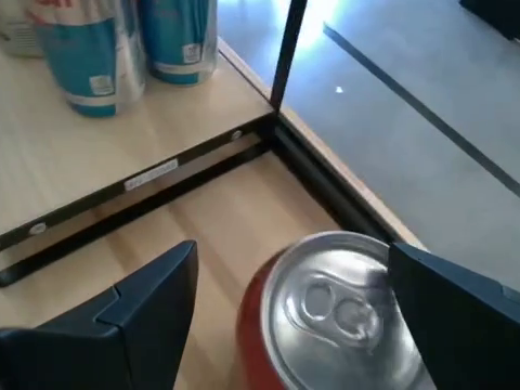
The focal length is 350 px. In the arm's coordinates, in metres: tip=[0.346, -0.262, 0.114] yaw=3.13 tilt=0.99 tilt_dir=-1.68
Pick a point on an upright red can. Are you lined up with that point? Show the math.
Upright red can: at (333, 309)
Where the gripper would land if it went straight down: (298, 266)
Gap right in the image ≈ 0.012 m
Gap up in the image ≈ -0.012 m
Image right, in the arm's axes = (cos(yaw), sin(yaw)) = (cos(3.13), sin(3.13)) = (-1.000, 0.012)
Image up, in the arm's axes = (-sin(yaw), cos(yaw)) = (-0.012, -1.000)
Move = gap right * image right + gap up * image up = 0.012 * (-1.000, 0.012) + (-0.012) * (-0.012, -1.000) = (-0.012, 0.012) m
Goal = tip + move = (0.346, -0.262) + (-0.012, 0.012) = (0.334, -0.250) m
Distance to move = sqrt((-0.012)^2 + 0.012^2) = 0.017 m
Lined up (within 0.02 m)? 0.017 < 0.02, so yes
